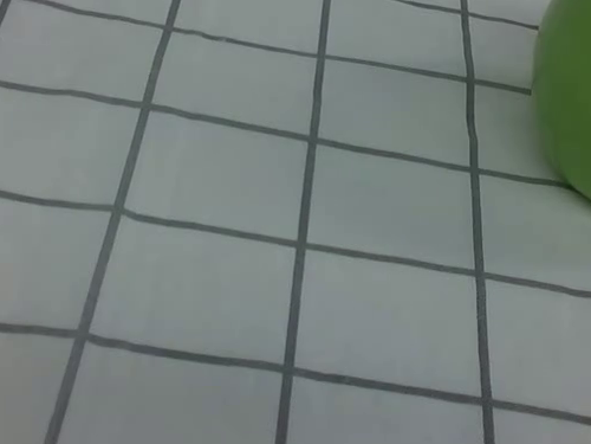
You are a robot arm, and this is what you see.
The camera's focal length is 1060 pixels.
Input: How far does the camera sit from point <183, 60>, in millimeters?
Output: approx. 321 mm
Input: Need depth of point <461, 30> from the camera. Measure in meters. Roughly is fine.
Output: approx. 0.36 m
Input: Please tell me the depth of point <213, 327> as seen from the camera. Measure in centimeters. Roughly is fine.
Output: approx. 25 cm
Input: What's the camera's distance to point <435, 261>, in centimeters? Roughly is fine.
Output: approx. 28 cm
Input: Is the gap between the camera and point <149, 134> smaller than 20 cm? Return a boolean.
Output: false
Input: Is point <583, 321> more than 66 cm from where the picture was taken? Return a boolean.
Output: false
